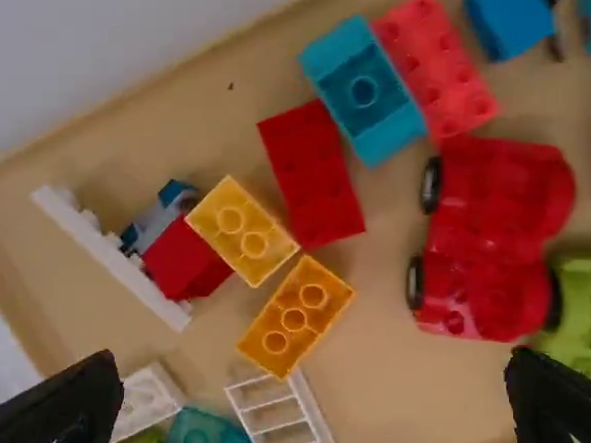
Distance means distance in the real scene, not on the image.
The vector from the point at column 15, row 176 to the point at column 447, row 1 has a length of 24cm.
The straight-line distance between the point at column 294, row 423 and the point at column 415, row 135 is 17cm.
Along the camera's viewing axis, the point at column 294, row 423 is 23cm out.
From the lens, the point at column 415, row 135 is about 17cm away.
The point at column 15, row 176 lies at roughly 23cm from the camera.
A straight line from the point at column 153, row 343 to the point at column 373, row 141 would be 17cm long.
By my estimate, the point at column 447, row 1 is 18cm from the camera.
